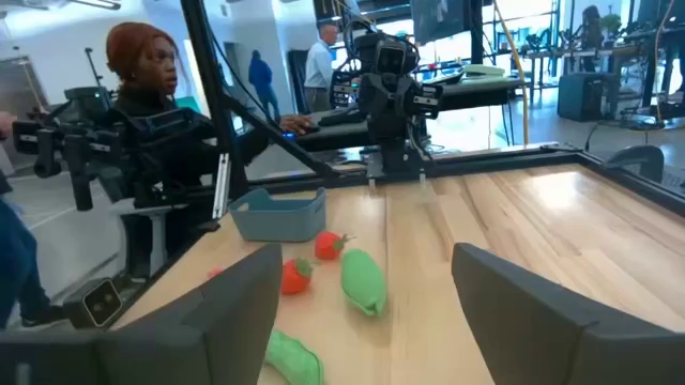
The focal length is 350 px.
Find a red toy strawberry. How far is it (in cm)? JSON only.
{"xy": [329, 245], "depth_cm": 48.9}
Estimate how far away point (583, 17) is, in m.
3.590
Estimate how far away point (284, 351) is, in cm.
30.3
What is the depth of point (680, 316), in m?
0.304
